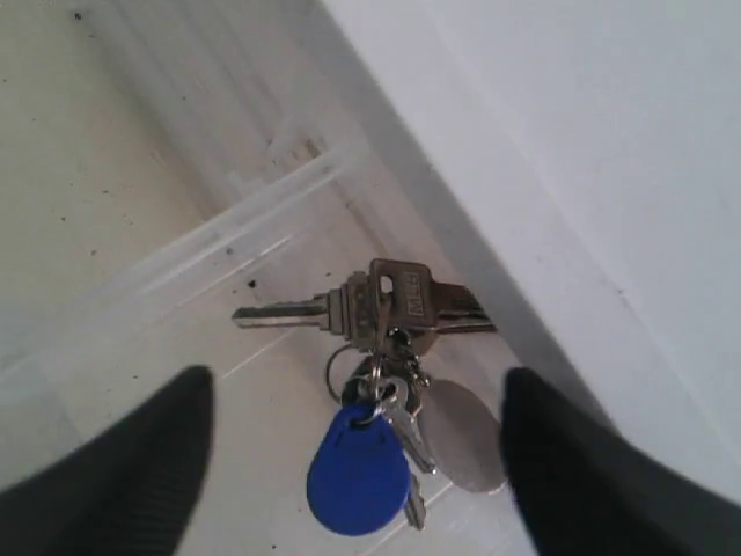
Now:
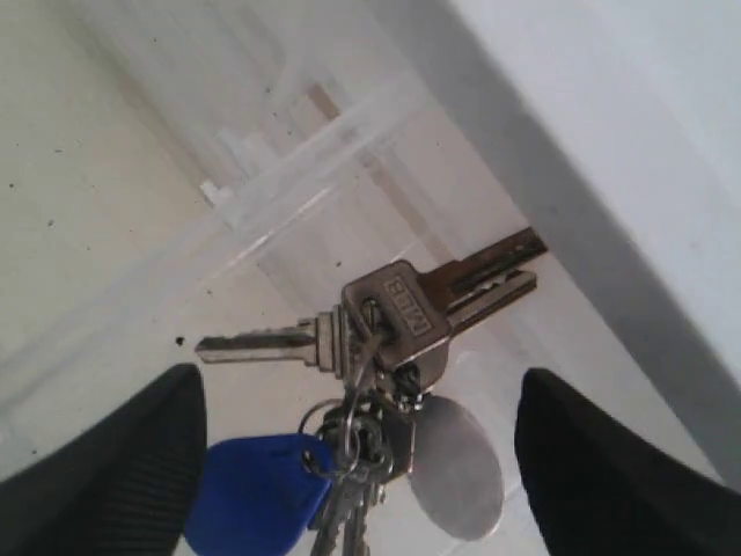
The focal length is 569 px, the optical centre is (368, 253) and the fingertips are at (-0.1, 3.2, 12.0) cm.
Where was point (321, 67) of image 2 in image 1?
[313, 124]
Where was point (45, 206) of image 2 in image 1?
[89, 236]
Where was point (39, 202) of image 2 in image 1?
[84, 232]
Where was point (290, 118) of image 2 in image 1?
[285, 165]
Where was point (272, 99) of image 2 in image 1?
[272, 147]
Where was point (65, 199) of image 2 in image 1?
[106, 231]
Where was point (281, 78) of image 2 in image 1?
[280, 129]
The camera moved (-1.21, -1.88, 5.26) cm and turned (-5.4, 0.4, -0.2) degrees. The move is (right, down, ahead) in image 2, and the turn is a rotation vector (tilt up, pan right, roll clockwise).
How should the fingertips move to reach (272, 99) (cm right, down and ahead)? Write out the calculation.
Same point in image 1: (272, 147)
Lens distortion: small
With the camera's turn undone = (272, 147) rotated by (5.4, -0.4, 0.2) degrees = (266, 90)
Disparity in y = 90 - 99 = -9 px, too small to triangulate
Depth ≈ 30.2 cm
Right of the camera = (x - centre x) * depth / focal length = (272 - 368) * 30.2 / 569 = -5.1 cm
Down from the camera = (y - centre y) * depth / focal length = (99 - 253) * 30.2 / 569 = -8.2 cm
Offset = (right, down, depth) - fingertips = (-5.1, -8.2, 30.2) - (-0.1, 3.2, 12.0) = (-5.0, -11.4, 18.2) cm
Between the fingers? no
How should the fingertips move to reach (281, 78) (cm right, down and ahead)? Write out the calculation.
Same point in image 1: (280, 129)
Lens distortion: small
With the camera's turn undone = (280, 129) rotated by (5.4, -0.4, 0.2) degrees = (274, 71)
Disparity in x = 274 - 281 = -7 px, too small to triangulate
Depth ≈ 30.5 cm
Right of the camera = (x - centre x) * depth / focal length = (281 - 368) * 30.5 / 569 = -4.7 cm
Down from the camera = (y - centre y) * depth / focal length = (78 - 253) * 30.5 / 569 = -9.4 cm
Offset = (right, down, depth) - fingertips = (-4.7, -9.4, 30.5) - (-0.1, 3.2, 12.0) = (-4.6, -12.6, 18.5) cm
Between the fingers? no
